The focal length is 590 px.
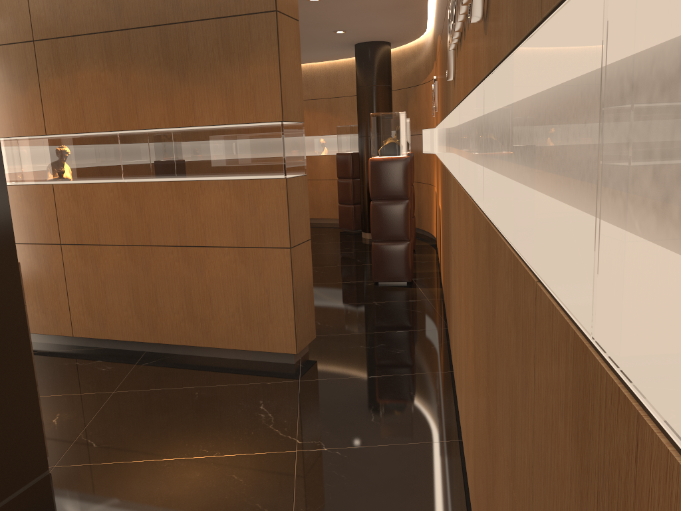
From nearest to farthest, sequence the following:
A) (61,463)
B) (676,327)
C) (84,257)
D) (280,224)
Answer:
(676,327) < (61,463) < (280,224) < (84,257)

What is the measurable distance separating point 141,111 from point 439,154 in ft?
11.4

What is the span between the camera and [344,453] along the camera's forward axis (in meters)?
3.26

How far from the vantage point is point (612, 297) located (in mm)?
589

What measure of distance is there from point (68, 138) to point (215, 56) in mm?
1513

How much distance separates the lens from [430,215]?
999cm

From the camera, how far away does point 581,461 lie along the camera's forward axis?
2.30 ft

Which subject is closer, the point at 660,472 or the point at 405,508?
the point at 660,472

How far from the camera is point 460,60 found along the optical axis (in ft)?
9.14

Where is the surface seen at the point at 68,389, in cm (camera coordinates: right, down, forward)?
(-199, 98, 432)

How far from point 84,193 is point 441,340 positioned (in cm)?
323

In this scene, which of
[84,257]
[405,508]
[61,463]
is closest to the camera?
[405,508]

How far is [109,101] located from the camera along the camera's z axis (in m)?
4.64

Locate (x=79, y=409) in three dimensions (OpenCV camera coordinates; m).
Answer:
(-1.76, 1.04, 3.97)

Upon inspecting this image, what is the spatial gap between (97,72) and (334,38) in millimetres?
5458

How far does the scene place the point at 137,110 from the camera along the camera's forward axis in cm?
457

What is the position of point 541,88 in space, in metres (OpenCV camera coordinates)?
(0.32, -0.26, 0.93)

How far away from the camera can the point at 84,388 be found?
432cm

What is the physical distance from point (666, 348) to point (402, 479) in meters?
2.74

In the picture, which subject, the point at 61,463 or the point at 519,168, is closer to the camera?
the point at 519,168

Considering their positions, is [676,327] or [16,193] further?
[16,193]

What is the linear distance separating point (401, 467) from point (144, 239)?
283cm

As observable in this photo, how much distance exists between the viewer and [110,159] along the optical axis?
15.6 ft
